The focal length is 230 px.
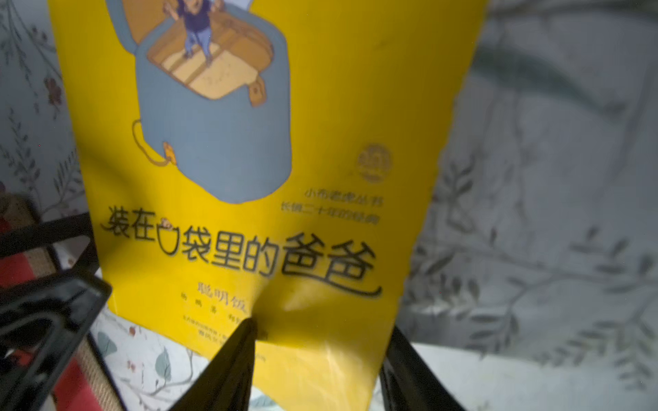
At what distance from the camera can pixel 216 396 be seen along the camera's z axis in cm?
6.2

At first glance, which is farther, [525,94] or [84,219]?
[84,219]

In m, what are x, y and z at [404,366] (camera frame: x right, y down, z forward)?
(0.025, 0.046, 0.068)

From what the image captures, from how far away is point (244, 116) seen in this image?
7.0cm

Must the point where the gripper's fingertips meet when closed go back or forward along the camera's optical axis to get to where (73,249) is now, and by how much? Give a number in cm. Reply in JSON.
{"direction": "forward", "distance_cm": 2.2}

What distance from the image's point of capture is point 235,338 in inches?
3.20

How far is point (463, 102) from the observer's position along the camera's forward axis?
0.066m

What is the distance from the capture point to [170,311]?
0.103 meters

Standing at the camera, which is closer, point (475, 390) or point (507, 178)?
point (507, 178)

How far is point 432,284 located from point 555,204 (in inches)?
1.63

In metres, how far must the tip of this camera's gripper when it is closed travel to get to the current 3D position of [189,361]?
0.104

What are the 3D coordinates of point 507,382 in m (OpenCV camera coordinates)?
(0.069, 0.062, 0.084)

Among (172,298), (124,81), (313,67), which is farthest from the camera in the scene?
(172,298)

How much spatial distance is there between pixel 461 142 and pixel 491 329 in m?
0.062

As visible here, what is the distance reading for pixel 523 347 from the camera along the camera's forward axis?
7.9 cm

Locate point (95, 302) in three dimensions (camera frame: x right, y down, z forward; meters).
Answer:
(-0.074, 0.031, 0.076)

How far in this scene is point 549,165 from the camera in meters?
0.064

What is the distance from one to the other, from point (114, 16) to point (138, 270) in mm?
91

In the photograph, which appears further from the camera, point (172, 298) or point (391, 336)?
point (172, 298)

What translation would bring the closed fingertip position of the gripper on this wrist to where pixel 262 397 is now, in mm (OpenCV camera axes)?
(-32, 52, 34)

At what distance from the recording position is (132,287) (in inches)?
4.27

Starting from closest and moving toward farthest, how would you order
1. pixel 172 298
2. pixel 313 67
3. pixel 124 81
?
pixel 313 67 → pixel 124 81 → pixel 172 298

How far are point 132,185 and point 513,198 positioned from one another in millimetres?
134

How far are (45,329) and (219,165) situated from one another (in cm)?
7.1

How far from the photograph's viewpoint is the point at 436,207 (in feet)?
0.247

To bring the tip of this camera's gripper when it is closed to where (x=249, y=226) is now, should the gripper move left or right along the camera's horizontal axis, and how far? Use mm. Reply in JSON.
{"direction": "left", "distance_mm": 24}

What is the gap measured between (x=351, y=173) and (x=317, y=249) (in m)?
0.025
